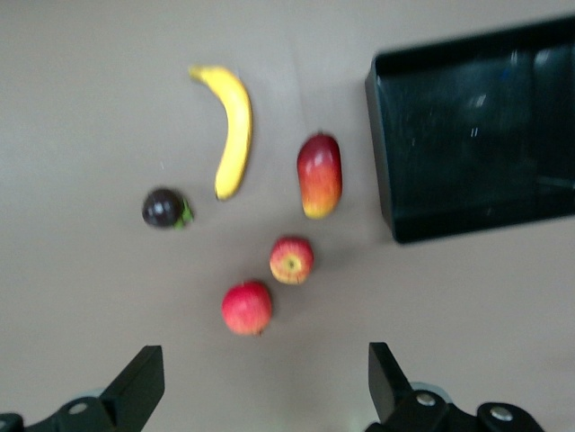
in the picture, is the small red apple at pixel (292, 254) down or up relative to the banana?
Down.

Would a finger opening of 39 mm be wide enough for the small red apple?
No.

